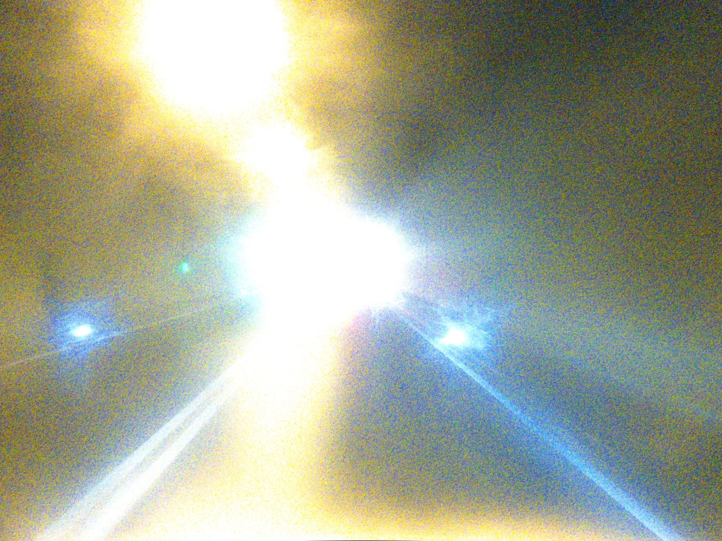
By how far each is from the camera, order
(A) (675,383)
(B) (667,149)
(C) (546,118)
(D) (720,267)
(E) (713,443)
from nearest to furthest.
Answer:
(E) (713,443) → (D) (720,267) → (A) (675,383) → (B) (667,149) → (C) (546,118)

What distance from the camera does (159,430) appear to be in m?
6.73

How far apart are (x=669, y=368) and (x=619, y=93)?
334 cm

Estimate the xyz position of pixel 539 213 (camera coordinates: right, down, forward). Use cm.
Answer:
(339, -103, 1381)

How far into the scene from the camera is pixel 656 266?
8648mm

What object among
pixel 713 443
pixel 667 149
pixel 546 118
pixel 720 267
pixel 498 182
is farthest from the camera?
pixel 498 182

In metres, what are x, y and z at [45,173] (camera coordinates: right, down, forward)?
(-6.99, -2.05, 16.15)

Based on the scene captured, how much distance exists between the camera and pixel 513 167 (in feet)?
49.7

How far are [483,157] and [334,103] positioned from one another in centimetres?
391

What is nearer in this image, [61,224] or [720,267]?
[720,267]

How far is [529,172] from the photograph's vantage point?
45.5ft

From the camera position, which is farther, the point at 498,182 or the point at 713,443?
the point at 498,182

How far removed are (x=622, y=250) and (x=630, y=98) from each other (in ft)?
6.27

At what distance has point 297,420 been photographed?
7.65 m

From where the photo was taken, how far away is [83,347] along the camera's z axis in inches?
558

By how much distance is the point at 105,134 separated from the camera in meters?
18.2

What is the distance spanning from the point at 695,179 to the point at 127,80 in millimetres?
10422

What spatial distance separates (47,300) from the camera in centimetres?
1757

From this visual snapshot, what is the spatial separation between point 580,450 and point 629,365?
2.78 m

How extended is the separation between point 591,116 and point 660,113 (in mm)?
1931

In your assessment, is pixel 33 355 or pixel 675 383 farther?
pixel 33 355

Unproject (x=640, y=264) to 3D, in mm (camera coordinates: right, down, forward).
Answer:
(3502, -72, 9122)

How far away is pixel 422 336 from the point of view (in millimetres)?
18136
